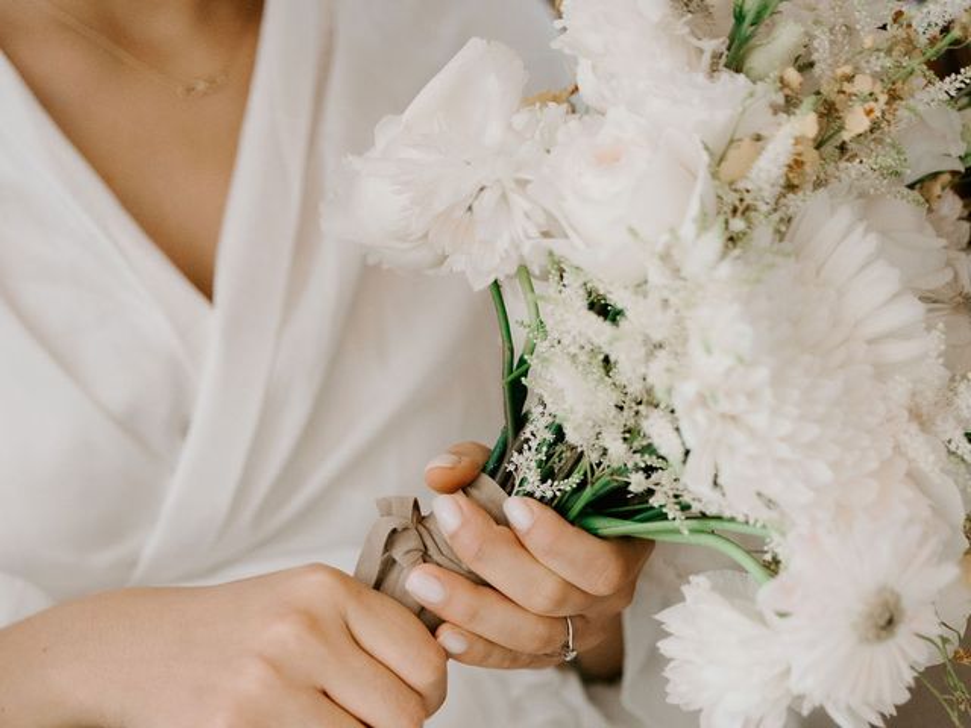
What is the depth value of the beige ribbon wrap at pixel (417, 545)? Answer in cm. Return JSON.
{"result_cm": 56.8}
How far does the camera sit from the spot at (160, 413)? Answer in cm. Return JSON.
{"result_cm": 64.5}
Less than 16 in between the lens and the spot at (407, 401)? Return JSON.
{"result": false}
